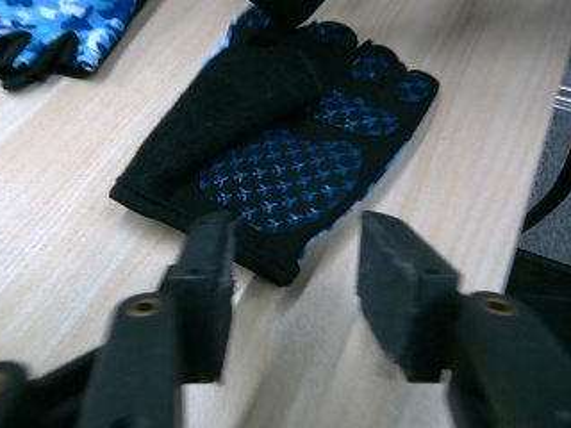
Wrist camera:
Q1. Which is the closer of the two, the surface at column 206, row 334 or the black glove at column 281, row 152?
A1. surface at column 206, row 334

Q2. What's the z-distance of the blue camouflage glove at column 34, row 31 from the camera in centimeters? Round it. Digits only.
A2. 18

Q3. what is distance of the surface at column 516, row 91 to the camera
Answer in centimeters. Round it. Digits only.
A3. 16

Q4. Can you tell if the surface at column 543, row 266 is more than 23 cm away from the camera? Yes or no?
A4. yes

